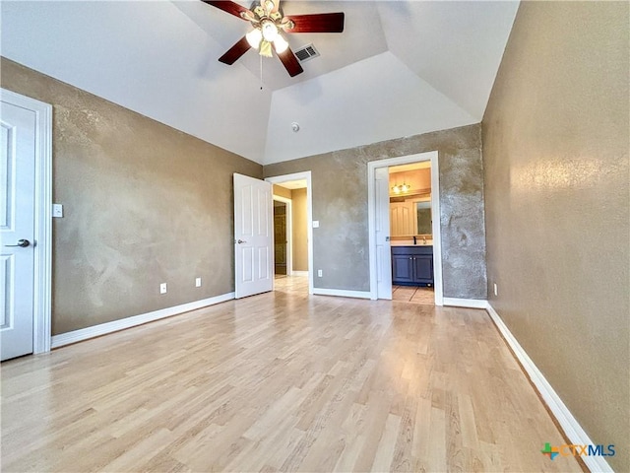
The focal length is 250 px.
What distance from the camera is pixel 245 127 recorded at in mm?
3756

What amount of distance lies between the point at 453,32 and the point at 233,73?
2.33 metres

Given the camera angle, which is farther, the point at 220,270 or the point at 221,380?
the point at 220,270

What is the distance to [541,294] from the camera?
138 centimetres

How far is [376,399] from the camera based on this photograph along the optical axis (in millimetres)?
1354

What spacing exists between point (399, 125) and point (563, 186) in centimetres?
265

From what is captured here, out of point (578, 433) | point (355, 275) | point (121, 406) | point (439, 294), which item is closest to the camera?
point (578, 433)

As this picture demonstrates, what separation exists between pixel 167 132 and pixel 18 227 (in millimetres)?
1727

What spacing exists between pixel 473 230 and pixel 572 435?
2.46m

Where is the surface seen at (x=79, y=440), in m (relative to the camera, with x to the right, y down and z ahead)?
(-1.04, 0.90, 1.09)

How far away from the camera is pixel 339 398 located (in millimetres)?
1369

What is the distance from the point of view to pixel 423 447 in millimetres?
1034

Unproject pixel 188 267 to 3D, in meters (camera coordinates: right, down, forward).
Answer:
(-1.68, 0.41, 3.31)

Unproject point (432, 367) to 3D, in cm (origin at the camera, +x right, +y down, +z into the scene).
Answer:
(81, 89, 170)

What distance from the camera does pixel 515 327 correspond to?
1.90 metres

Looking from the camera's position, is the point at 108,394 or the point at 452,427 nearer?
the point at 452,427

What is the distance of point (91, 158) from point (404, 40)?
324cm

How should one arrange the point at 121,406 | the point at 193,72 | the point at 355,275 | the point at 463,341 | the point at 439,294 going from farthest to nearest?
the point at 355,275 > the point at 439,294 > the point at 193,72 > the point at 463,341 > the point at 121,406

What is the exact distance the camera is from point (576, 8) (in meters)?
0.98

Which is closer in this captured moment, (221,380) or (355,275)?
(221,380)

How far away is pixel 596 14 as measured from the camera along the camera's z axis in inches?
33.8

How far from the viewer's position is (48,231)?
2109mm

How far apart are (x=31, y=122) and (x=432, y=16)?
3.36 m
